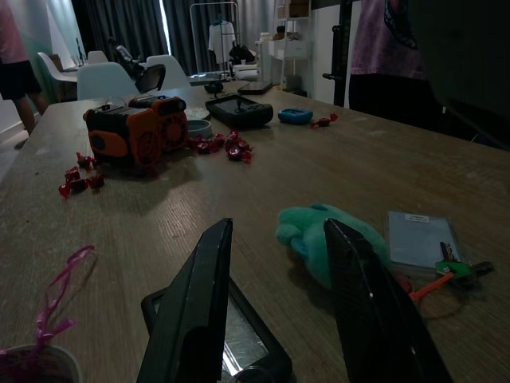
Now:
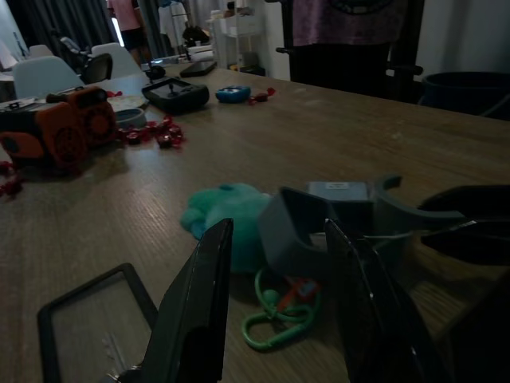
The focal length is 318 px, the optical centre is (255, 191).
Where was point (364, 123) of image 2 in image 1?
[433, 158]
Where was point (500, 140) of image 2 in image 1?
out of view
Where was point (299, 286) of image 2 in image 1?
hidden
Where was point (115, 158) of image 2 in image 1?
[187, 165]
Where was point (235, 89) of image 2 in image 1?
[298, 112]
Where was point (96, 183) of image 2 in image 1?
[173, 187]
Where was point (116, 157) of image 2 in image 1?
[188, 164]
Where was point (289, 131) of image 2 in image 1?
[357, 158]
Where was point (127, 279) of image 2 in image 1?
hidden
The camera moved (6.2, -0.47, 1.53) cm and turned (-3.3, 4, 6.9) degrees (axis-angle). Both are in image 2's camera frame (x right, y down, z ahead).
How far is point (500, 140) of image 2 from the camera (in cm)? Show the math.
Match in image 1: out of view, so can't triangulate
Depth by eye ≈ 37.2 cm
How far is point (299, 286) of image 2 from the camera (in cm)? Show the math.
Match in image 1: hidden, so can't triangulate
Depth by eye ≈ 21.0 cm
